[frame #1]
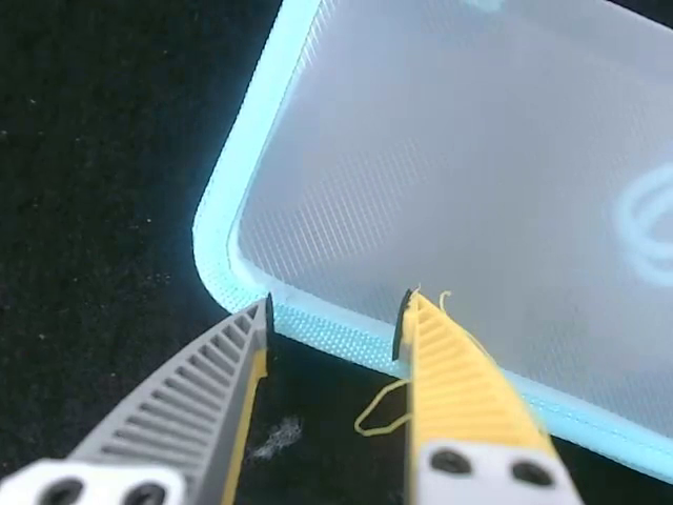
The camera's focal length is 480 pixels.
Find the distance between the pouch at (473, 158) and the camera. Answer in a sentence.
The z-distance from the camera to the pouch at (473, 158) is 16 cm.
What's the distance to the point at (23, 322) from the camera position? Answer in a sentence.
The point at (23, 322) has a depth from the camera of 14 cm.
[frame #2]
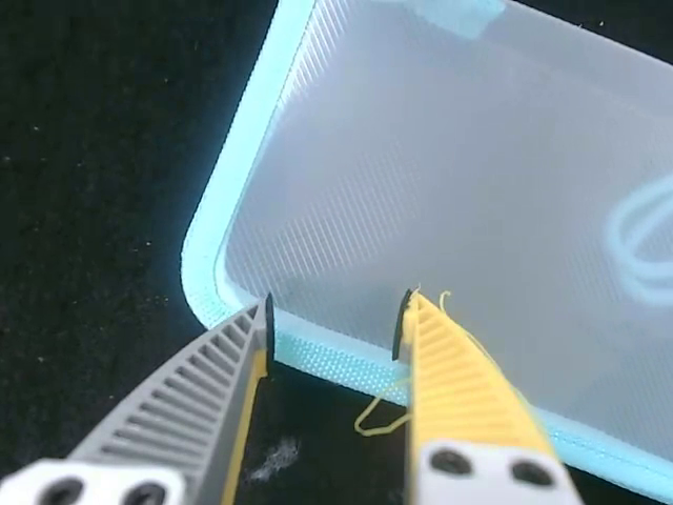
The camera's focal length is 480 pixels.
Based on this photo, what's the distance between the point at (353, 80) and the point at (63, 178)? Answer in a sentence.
A string stretched from the point at (353, 80) to the point at (63, 178) would measure 10 cm.
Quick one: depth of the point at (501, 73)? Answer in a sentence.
Along the camera's viewing axis, the point at (501, 73) is 17 cm out.
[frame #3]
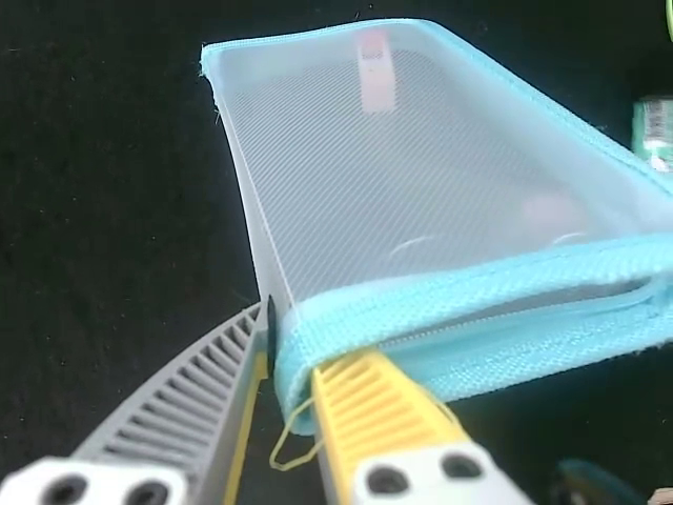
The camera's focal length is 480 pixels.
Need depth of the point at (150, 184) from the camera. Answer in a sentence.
The estimated depth of the point at (150, 184) from the camera is 28 cm.
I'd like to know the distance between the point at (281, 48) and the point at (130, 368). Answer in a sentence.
From the point at (281, 48) to the point at (130, 368) it is 20 cm.
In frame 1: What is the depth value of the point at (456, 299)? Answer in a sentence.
The point at (456, 299) lies at roughly 16 cm from the camera.
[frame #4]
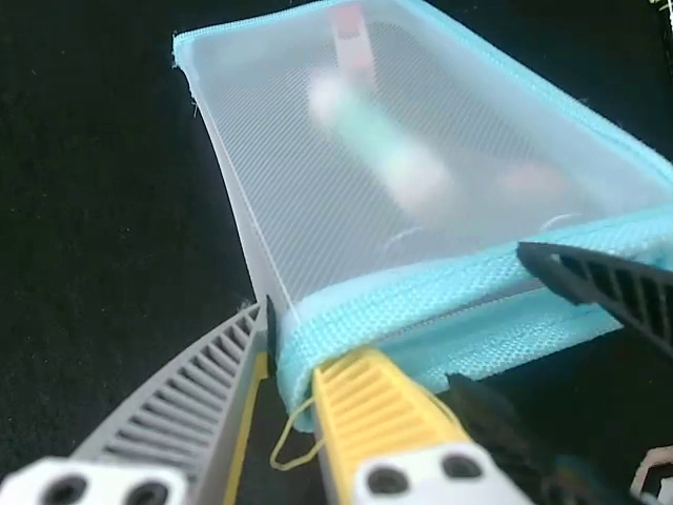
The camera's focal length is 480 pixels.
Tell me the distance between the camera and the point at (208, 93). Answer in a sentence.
In this image, the depth of the point at (208, 93) is roughly 26 cm.
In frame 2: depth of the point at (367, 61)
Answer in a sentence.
The estimated depth of the point at (367, 61) from the camera is 16 cm.
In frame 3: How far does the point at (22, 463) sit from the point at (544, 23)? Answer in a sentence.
The estimated distance from the point at (22, 463) to the point at (544, 23) is 39 cm.
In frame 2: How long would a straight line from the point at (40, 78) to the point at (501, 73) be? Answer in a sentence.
The actual distance between the point at (40, 78) and the point at (501, 73) is close to 15 cm.
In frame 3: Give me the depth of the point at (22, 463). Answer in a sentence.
The point at (22, 463) appears at a camera distance of 27 cm.
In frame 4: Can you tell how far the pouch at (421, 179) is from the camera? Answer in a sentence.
Relative to the camera, the pouch at (421, 179) sits at a depth of 22 cm.
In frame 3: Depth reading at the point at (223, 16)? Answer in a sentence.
The estimated depth of the point at (223, 16) from the camera is 28 cm.
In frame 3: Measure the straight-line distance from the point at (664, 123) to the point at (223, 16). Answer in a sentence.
The distance separating the point at (664, 123) and the point at (223, 16) is roughly 25 cm.
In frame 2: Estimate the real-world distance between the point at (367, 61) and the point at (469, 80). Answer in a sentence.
The distance separating the point at (367, 61) and the point at (469, 80) is roughly 4 cm.
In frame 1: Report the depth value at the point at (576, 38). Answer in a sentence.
The camera is separated from the point at (576, 38) by 17 cm.
